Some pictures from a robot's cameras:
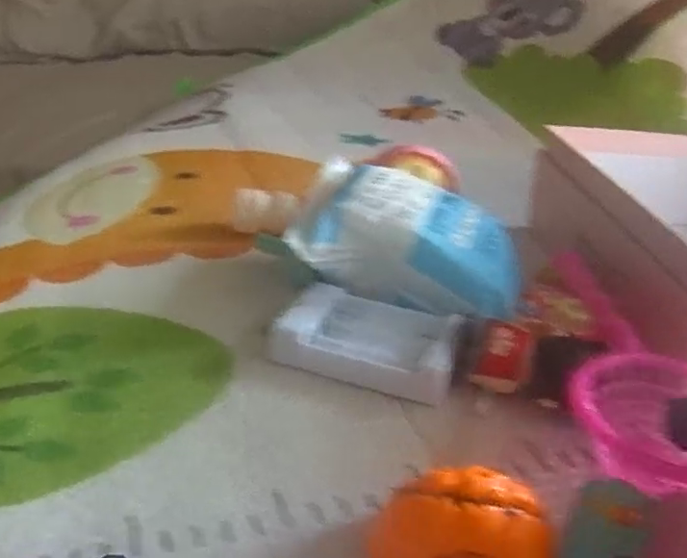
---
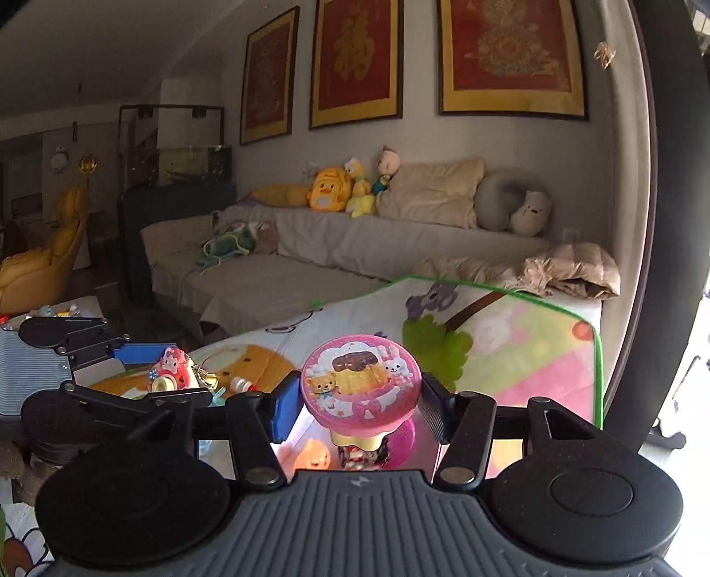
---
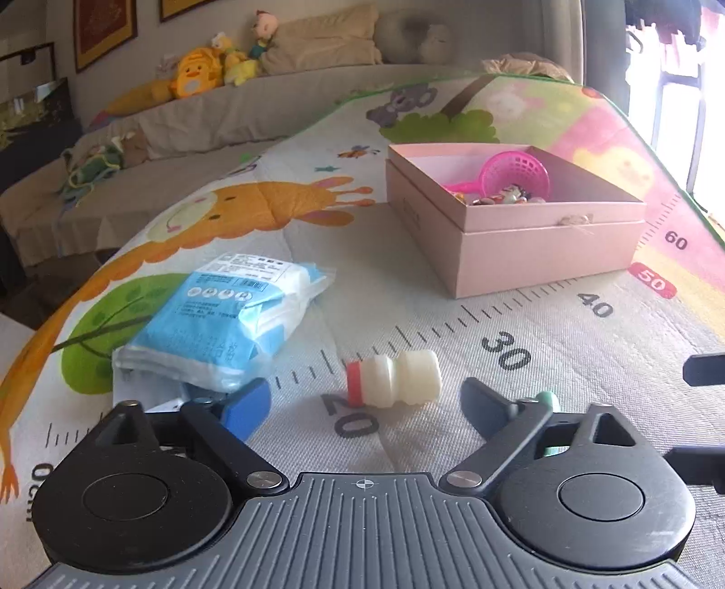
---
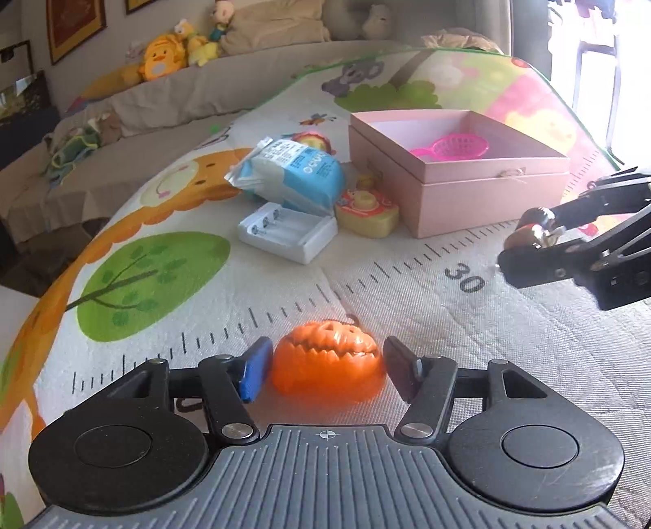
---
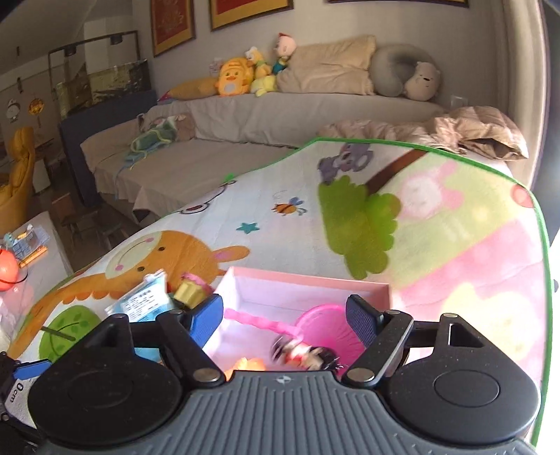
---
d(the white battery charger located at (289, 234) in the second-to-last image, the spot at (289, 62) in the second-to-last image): 1.099 m
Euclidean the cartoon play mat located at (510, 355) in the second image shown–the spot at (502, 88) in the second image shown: 1.204 m
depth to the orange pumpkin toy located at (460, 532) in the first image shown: 0.195 m
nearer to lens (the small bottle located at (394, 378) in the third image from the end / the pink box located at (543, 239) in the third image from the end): the small bottle
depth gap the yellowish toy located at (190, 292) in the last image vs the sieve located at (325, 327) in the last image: 0.057 m
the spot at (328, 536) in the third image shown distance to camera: 0.044 m
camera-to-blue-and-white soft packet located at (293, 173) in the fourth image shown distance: 0.262 m
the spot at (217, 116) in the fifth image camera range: 1.407 m
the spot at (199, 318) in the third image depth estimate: 0.155 m
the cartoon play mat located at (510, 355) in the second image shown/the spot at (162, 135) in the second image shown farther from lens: the spot at (162, 135) in the second image shown
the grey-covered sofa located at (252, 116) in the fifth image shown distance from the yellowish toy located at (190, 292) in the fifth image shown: 1.172 m
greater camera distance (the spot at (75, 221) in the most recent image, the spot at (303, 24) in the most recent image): the spot at (75, 221) in the most recent image
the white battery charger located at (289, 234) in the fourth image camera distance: 0.249 m
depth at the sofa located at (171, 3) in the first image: 1.333 m
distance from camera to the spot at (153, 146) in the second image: 2.181 m
